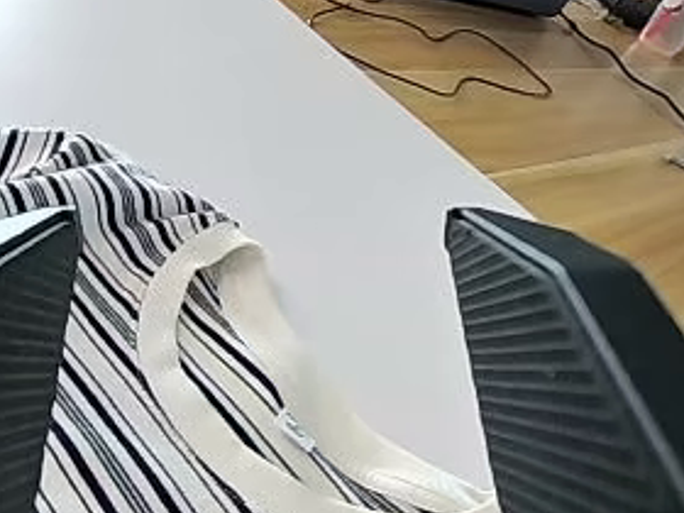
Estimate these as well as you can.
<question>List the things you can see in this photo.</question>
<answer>A striped garment, a small label, two dark gripper jaws, a white surface, a wood-grain surface and black cables are in view.</answer>
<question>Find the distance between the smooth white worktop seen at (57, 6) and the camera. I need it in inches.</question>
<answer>17 in</answer>
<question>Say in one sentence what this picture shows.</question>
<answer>The picture shows a striped piece of clothing with a cream neckband lying on a white surface between the dark jaws of a gripper.</answer>
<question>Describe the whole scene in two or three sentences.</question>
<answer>A black-and-white striped garment with a cream neckband lies on a smooth white surface, between two dark ribbed gripper jaws. Beyond the white surface is a wood-grain surface with thin black cables running across it. Part of a dark object and a clear item with something pinkish-red on it are visible near the top right.</answer>
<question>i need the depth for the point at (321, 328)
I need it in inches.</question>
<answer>13 in</answer>
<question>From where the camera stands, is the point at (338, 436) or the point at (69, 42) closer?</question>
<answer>the point at (338, 436)</answer>
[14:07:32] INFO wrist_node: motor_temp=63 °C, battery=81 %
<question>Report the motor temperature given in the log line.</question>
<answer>The motor temperature in the log line is 63 °C.</answer>
